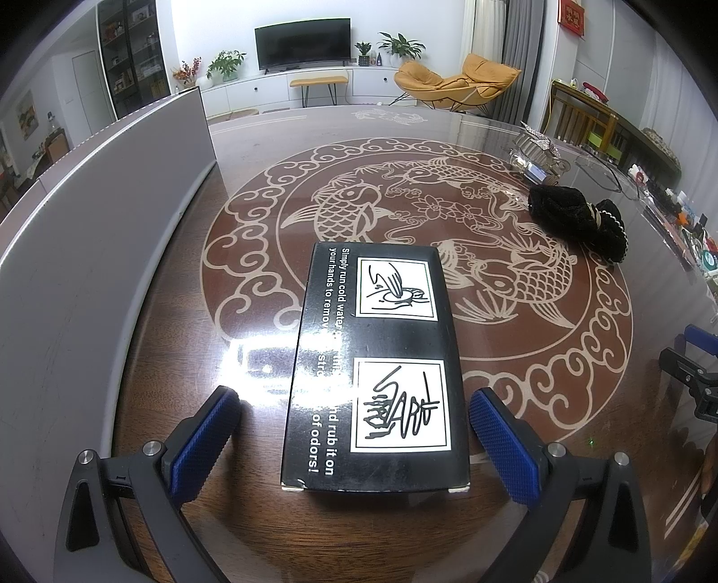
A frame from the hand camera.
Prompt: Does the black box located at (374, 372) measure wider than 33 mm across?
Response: yes

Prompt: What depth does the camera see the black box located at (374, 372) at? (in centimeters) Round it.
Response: 9 cm

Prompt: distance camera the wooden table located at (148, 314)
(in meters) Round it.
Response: 0.15 m

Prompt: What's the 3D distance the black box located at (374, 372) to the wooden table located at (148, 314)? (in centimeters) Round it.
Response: 15 cm

